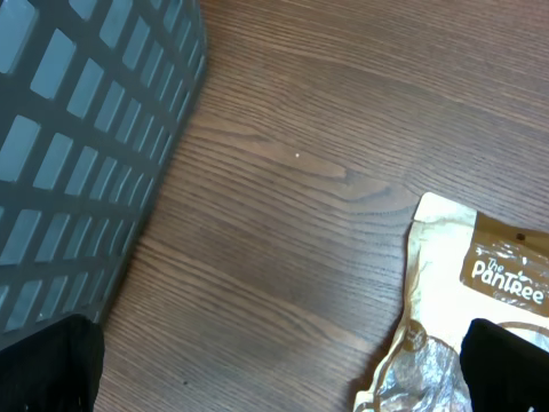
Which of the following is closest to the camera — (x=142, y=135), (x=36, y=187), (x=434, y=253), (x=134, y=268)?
(x=36, y=187)

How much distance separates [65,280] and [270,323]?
16.1cm

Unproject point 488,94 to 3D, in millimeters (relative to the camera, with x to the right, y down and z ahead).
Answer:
(182, -95, 313)

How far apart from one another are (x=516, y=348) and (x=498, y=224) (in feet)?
0.822

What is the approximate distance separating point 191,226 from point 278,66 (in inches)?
6.43

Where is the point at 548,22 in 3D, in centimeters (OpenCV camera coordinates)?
(23.5, -15.7, 31.5)

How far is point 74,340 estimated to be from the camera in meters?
0.087

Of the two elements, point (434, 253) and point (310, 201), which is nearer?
point (434, 253)

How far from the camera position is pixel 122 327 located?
323mm

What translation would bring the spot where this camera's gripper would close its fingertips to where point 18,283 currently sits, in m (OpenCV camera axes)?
(-0.120, 0.003, 0.079)

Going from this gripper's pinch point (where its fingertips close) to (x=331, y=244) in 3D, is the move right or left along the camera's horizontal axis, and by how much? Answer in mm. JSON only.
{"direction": "right", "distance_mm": 48}

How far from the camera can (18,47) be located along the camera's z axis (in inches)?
5.17

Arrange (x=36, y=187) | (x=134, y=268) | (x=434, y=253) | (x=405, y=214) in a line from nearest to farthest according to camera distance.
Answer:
(x=36, y=187) → (x=434, y=253) → (x=405, y=214) → (x=134, y=268)

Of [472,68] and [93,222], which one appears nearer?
[93,222]

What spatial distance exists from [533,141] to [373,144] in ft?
0.425

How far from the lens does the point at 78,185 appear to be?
0.194m

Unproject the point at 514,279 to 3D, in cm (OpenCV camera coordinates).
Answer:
(17.7, 5.5, 27.2)

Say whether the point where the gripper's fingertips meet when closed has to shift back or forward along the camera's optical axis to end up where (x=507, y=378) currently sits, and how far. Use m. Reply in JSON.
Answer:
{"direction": "back", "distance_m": 0.018}

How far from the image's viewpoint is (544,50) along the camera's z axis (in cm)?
31.2

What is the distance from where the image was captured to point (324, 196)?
1.041 ft

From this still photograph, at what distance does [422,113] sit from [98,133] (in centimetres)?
25.4

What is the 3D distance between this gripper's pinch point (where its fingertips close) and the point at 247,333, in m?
0.228

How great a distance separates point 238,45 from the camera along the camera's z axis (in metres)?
0.345

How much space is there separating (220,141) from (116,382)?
229 millimetres

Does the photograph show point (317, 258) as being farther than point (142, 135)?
Yes

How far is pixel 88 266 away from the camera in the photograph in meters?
0.237

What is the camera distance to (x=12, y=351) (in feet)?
0.236
